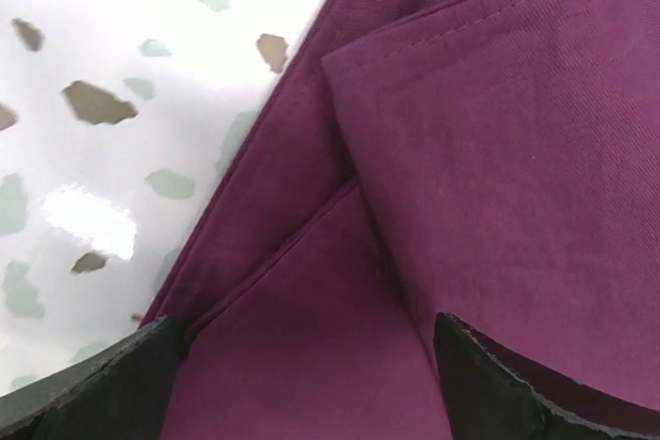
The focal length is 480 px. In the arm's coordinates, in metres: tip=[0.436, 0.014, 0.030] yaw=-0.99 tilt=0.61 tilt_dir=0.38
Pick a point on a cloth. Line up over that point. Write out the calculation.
Cloth: at (481, 146)
Going straight down, the gripper lands at: (304, 308)
Offset right in the image ≈ 0.057 m
Offset up in the image ≈ 0.052 m
Image right, in the arm's axes = (cos(yaw), sin(yaw)) = (cos(-0.99), sin(-0.99)) = (0.549, -0.836)
Image up, in the arm's axes = (-sin(yaw), cos(yaw)) = (0.836, 0.549)
Move = offset right * image right + offset up * image up = 0.057 * (0.549, -0.836) + 0.052 * (0.836, 0.549) = (0.075, -0.019) m
New position = tip + move = (0.436, 0.014) + (0.075, -0.019) = (0.511, -0.005) m
Length of the move = sqrt(0.075^2 + (-0.019)^2) = 0.077 m
Already lined up (within 0.02 m)? 0.077 >= 0.02, so no
